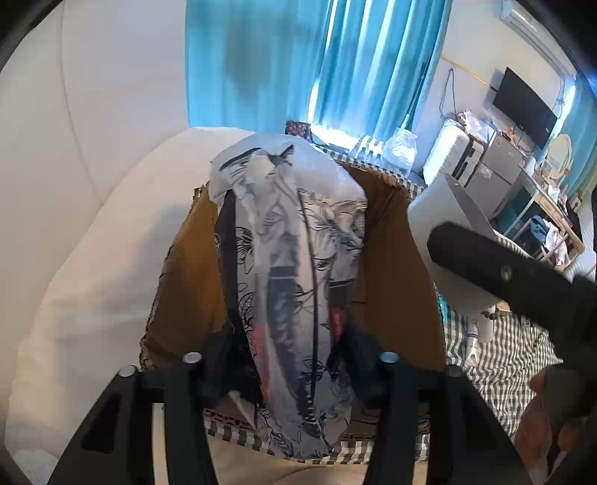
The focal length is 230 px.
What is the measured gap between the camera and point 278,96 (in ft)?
3.418

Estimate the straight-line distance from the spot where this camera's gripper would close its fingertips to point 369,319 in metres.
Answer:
0.195

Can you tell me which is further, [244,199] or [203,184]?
[203,184]

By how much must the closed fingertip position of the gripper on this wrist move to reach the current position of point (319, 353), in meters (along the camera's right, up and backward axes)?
(0.011, -0.002, 0.050)

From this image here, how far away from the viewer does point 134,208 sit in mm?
373

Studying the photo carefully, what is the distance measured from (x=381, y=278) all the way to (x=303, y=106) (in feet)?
6.076

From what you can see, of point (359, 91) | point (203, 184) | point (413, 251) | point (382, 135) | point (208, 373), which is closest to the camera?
point (208, 373)

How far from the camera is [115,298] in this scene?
0.891 ft

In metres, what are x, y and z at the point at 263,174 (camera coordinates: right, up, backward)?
(-0.010, 0.032, -0.087)

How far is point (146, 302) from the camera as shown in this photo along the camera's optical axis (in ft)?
0.913

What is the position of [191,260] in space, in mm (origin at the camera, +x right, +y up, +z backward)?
(-91, -5, -200)

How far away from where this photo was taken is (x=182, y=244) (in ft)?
0.586

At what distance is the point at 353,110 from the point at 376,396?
7.219 ft

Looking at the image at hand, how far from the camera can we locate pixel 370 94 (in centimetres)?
153.7

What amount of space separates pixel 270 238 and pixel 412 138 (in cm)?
168.6

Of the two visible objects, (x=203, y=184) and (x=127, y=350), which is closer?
(x=127, y=350)

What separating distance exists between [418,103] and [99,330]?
7.351ft

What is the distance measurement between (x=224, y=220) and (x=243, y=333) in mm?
46

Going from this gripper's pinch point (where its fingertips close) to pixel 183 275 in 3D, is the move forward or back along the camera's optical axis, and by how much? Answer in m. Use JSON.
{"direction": "forward", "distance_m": 0.052}

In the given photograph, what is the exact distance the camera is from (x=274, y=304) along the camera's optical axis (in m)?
0.078

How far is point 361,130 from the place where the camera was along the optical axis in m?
1.828

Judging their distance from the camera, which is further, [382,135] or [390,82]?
[382,135]

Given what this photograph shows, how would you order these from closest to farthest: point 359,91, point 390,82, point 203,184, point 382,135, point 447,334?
1. point 447,334
2. point 203,184
3. point 390,82
4. point 359,91
5. point 382,135

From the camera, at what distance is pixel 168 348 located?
5.80 inches

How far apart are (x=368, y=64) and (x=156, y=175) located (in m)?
1.921

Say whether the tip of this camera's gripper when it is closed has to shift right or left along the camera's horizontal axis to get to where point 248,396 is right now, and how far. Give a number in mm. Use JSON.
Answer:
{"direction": "left", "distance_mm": 19}

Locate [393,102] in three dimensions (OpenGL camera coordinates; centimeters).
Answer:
(88.6, 130.9, -149.9)
